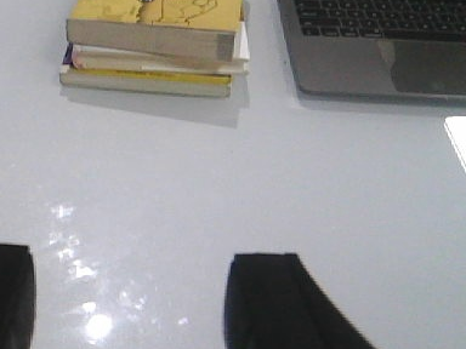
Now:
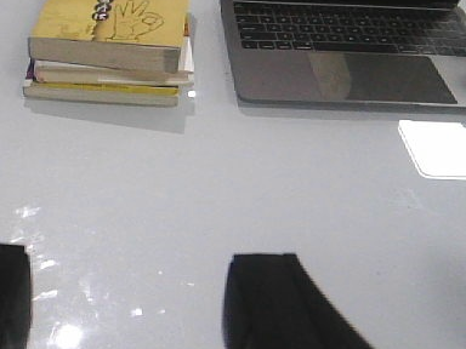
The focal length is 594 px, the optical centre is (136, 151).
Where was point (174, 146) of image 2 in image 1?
[226, 141]
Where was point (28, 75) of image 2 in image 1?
[65, 61]
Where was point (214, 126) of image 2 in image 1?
[271, 121]
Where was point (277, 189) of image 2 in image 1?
[345, 194]
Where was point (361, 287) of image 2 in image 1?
[448, 313]
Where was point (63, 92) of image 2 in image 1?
[104, 80]
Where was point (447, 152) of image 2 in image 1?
out of view
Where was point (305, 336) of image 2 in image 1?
on the gripper
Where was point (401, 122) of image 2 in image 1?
out of view
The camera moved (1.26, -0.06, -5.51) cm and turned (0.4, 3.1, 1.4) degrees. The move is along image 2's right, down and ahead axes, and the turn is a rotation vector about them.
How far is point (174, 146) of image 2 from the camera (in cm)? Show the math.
Match in image 1: (226, 141)
Lens distortion: small
Without the rotation = (226, 141) rotated by (-0.4, -3.1, -1.4) degrees = (193, 143)
Shift in x = 193 - 174 = 19 px
Pixels from centre = 193 - 136 = 57 px
Depth = (focal length · move right - pixels from centre · move ahead) / shift = (594 · 1.26 - 57 · (-5.51)) / 19 = (748.44 - (-314.07)) / 19 = 1062.51 / 19 = 55.9 cm
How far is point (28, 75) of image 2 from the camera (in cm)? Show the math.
Match in image 1: (65, 61)
Lens distortion: small
Without the rotation = (65, 61) rotated by (-0.4, -3.1, -1.4) degrees = (30, 67)
Shift in y = 67 - 75 = -8 px, too small to triangulate
Depth by eye ≈ 58.9 cm
